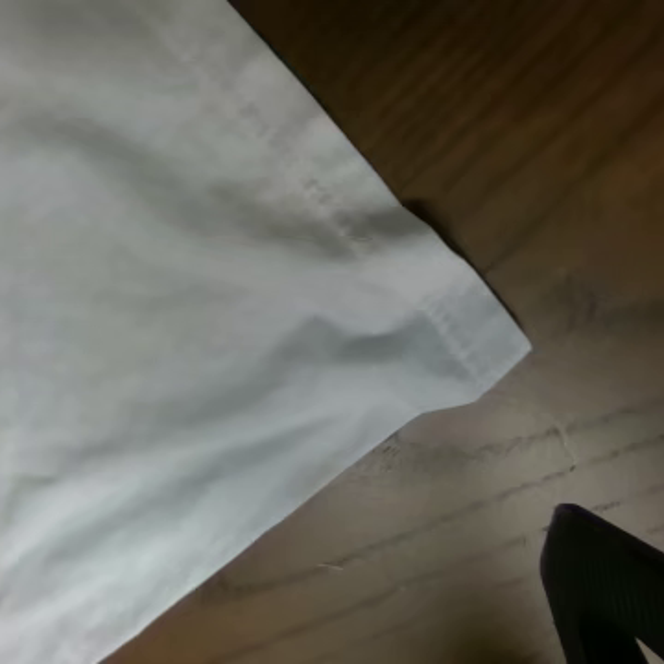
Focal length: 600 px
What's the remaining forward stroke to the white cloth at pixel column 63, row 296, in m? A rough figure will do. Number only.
0.12
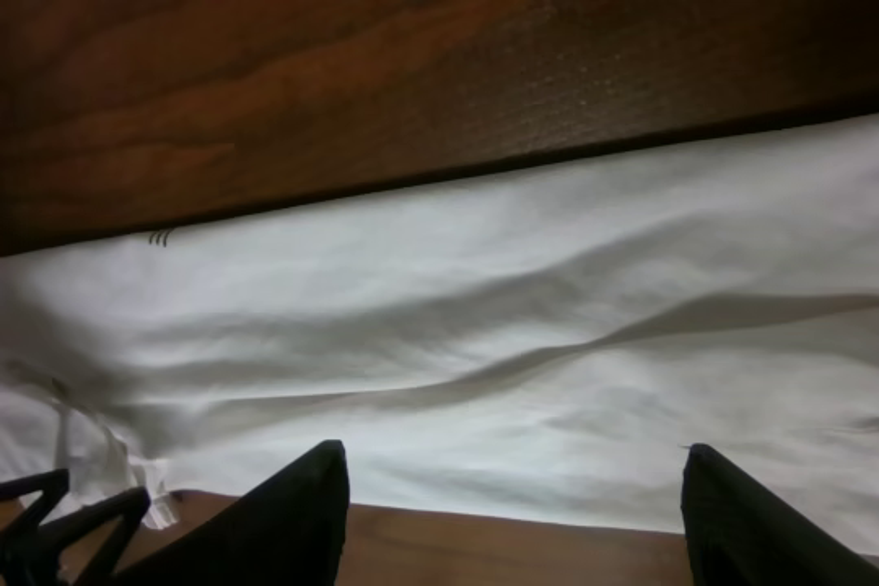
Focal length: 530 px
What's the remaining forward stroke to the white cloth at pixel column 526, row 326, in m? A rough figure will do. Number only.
0.10
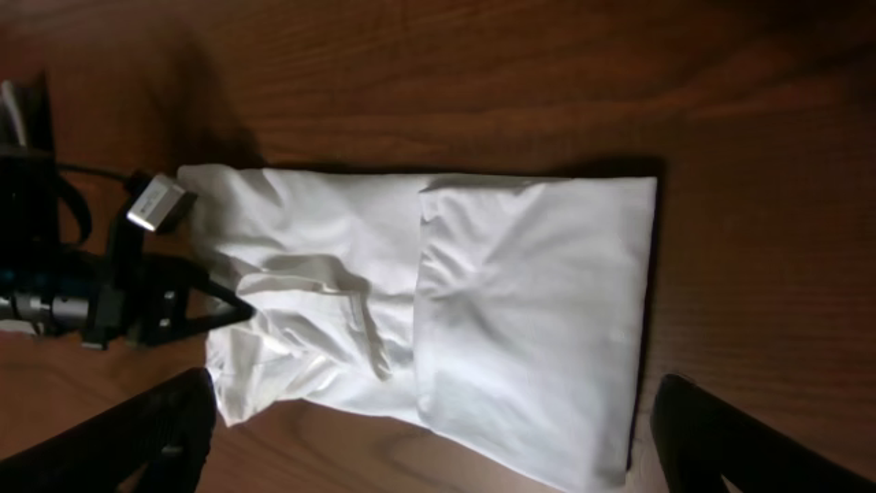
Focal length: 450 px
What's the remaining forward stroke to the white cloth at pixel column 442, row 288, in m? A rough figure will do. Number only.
0.19
